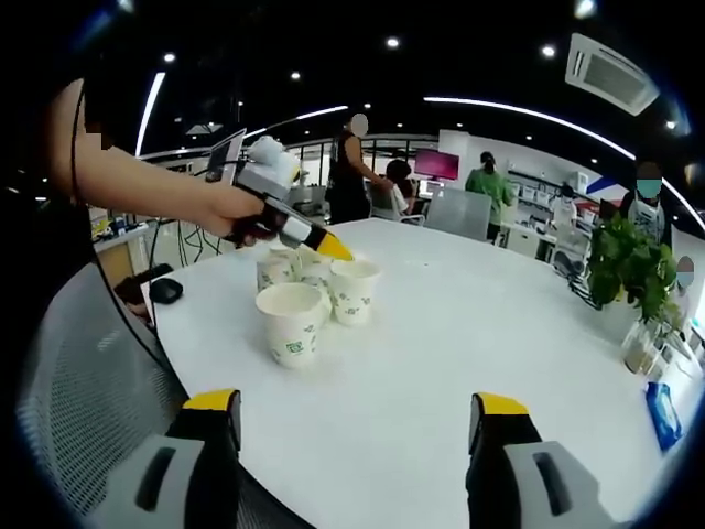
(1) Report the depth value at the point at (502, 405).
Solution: Roughly 7 centimeters.
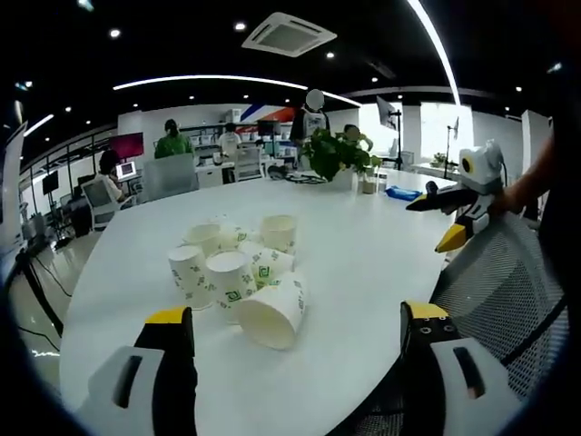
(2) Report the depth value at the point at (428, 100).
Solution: Roughly 372 centimeters.
